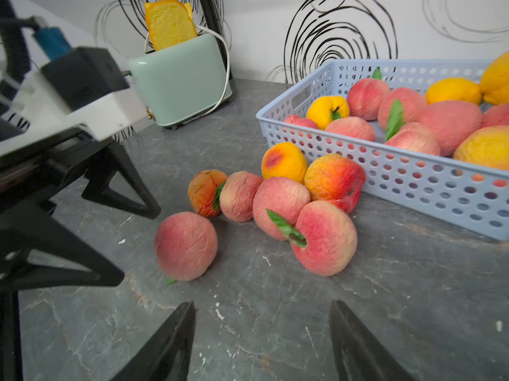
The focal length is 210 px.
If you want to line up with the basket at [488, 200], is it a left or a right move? right
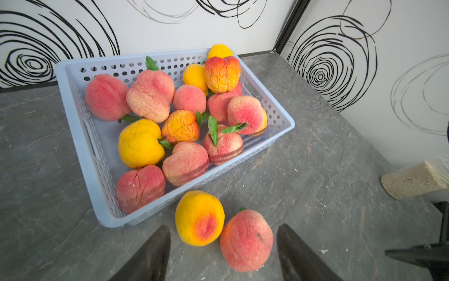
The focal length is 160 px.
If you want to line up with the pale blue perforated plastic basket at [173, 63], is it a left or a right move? left
